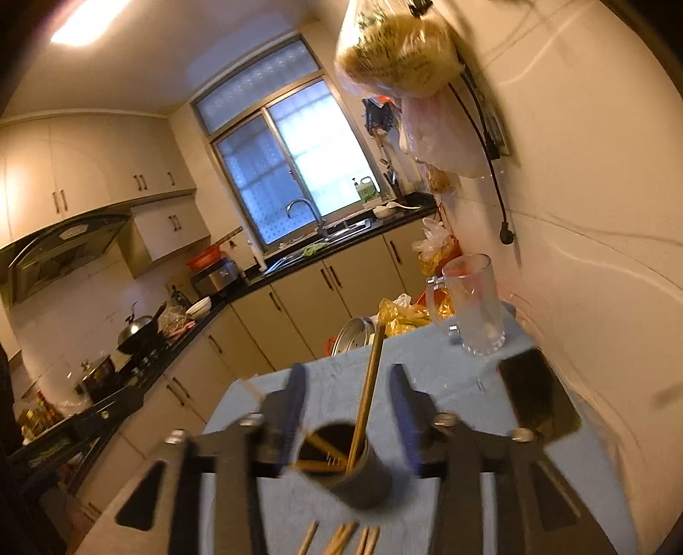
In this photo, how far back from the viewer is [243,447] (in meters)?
0.064

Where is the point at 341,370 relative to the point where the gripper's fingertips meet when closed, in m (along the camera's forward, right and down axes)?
(0.396, -0.011, 0.103)

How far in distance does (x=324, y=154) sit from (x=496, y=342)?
1.915 meters

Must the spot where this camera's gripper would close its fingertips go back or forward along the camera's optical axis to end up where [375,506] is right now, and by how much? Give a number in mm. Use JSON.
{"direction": "forward", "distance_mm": 113}

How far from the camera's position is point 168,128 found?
5.094 feet

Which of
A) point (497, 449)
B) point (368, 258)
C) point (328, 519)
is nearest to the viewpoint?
point (497, 449)

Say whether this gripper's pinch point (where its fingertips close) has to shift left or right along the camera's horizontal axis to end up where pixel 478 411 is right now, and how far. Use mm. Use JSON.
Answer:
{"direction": "right", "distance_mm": 178}

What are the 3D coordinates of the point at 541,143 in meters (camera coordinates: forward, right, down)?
(0.260, 0.296, -0.241)

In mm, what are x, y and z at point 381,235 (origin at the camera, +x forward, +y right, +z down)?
(1368, 187, -357)

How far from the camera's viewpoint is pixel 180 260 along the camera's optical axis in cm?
190.6

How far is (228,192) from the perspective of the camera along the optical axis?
188.6 cm

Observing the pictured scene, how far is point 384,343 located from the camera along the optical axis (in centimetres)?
54.6

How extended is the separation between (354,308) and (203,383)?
0.971 metres

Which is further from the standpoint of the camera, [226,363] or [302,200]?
[302,200]

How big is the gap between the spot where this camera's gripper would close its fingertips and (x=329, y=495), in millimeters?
265

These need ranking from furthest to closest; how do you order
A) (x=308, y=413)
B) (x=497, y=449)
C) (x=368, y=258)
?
(x=368, y=258) > (x=308, y=413) > (x=497, y=449)

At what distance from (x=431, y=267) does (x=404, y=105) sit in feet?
2.626

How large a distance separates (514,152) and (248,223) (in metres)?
2.075

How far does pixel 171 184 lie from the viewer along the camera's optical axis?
154.5 centimetres

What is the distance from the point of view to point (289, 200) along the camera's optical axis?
200.3 centimetres

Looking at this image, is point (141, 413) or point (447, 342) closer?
point (447, 342)

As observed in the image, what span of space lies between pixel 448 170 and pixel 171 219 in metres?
1.908

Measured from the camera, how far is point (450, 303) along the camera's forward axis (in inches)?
34.23

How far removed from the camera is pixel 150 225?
137.0cm

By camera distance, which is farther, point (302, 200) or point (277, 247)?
point (277, 247)

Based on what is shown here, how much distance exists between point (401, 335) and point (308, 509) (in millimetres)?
382

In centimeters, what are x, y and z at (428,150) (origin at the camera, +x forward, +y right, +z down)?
(50.9, 18.9, -34.5)
